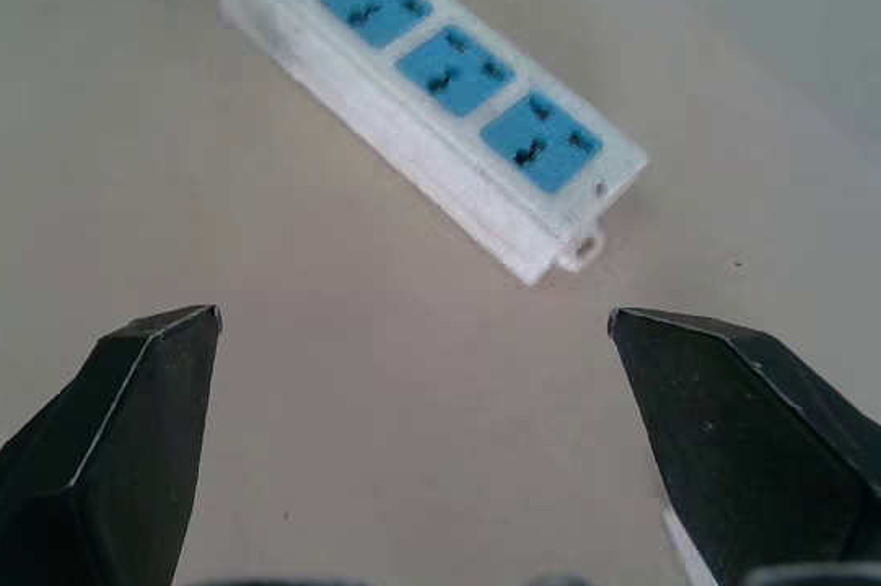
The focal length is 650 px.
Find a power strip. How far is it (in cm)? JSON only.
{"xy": [505, 148], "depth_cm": 21.8}
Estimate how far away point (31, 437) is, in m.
0.06
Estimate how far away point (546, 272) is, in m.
0.24
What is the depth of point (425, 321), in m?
0.23
